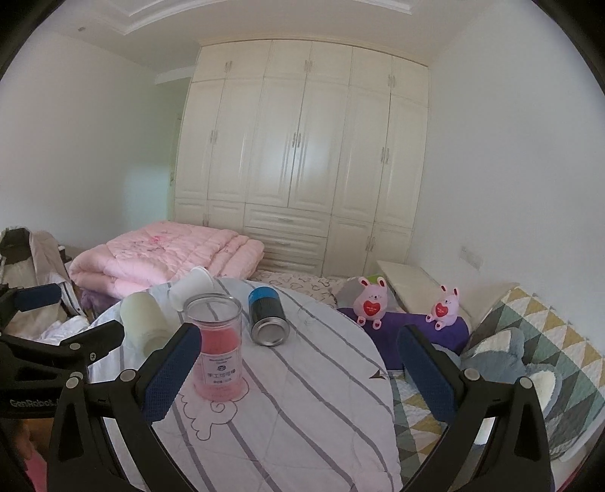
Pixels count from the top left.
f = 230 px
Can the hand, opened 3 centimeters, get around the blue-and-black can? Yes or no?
No
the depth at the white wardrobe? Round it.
Around 190 centimeters
